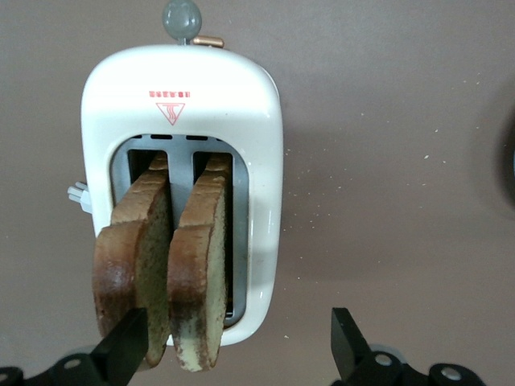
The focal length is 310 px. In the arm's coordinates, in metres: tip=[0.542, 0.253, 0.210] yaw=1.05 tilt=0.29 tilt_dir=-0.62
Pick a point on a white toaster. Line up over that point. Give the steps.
White toaster: at (181, 104)
Spot straight below the gripper: (247, 257)
Error right in the image ≈ -0.035 m
Error up in the image ≈ 0.103 m
Image right, in the arm's axes = (cos(yaw), sin(yaw)) = (cos(1.05), sin(1.05)) = (0.498, 0.867)
Image up, in the arm's axes = (-sin(yaw), cos(yaw)) = (-0.867, 0.498)
Move = error right × image right + error up × image up = -0.035 × (0.498, 0.867) + 0.103 × (-0.867, 0.498) = (-0.107, 0.021) m
Target = tip + move = (0.542, 0.253) + (-0.107, 0.021) = (0.435, 0.274) m
Distance to move = √((-0.107)² + 0.021²) = 0.109 m
Lined up before the move (within 0.02 m)? 0.109 ≥ 0.02, so no
